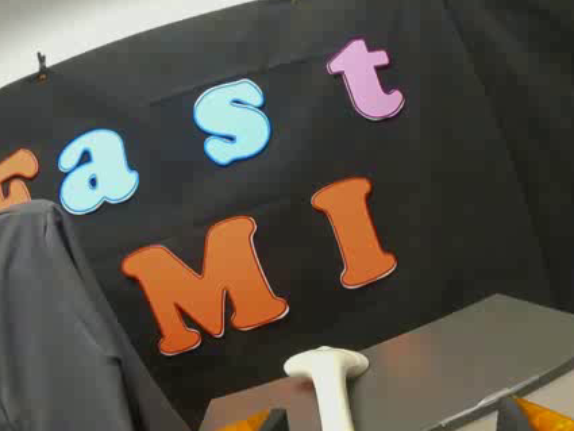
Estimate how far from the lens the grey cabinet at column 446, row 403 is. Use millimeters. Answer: Roughly 411 millimeters
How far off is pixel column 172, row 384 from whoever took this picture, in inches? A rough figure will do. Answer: Roughly 44 inches
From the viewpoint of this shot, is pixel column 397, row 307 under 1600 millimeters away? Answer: Yes
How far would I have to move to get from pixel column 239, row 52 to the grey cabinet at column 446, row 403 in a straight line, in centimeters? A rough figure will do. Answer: Roughly 124 centimeters
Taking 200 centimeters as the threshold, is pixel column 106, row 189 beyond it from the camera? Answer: No
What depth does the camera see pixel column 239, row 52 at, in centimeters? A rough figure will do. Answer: Roughly 129 centimeters
